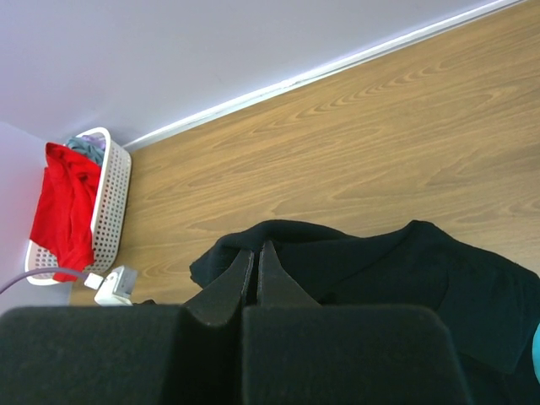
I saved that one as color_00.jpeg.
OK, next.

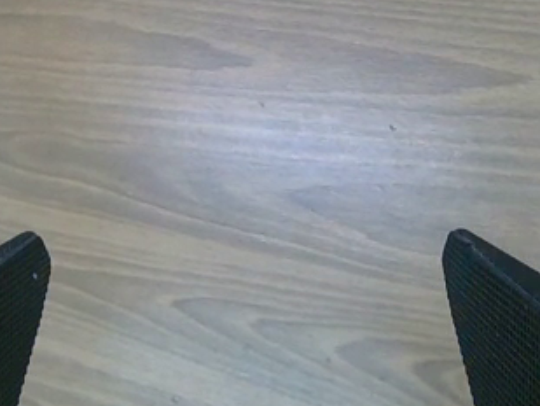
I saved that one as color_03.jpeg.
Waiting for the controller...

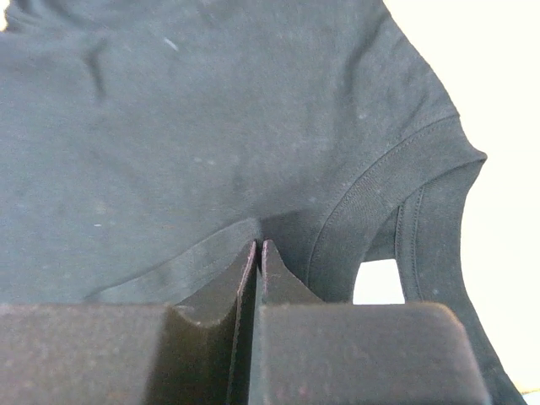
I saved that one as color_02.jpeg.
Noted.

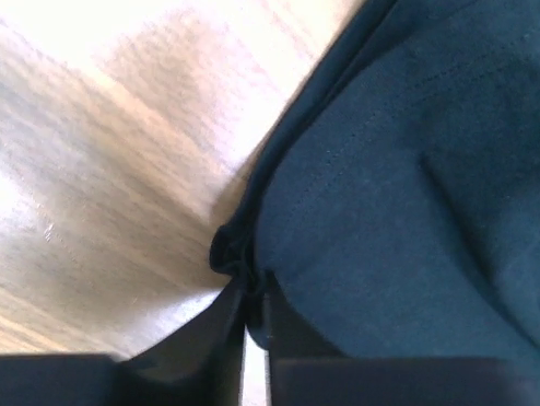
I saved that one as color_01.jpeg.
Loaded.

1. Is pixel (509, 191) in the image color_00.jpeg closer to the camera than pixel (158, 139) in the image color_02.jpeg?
no
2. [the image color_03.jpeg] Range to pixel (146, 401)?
approximately 362 millimetres
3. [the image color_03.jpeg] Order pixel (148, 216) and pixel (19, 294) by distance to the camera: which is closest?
pixel (19, 294)
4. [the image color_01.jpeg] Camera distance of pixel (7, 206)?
approximately 123 millimetres
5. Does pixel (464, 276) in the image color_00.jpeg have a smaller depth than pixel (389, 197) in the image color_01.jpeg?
no
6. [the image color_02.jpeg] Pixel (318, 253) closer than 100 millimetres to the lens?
no
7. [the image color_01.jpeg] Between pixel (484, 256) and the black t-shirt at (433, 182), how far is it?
approximately 43 millimetres
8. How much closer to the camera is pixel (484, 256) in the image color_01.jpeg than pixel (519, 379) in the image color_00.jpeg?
154 millimetres
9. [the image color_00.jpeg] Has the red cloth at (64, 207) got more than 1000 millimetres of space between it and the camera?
no
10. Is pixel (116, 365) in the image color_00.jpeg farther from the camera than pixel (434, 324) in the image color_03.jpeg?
no
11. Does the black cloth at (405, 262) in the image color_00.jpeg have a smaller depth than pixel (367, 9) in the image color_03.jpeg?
no
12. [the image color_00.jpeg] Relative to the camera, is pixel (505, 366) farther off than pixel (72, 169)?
no
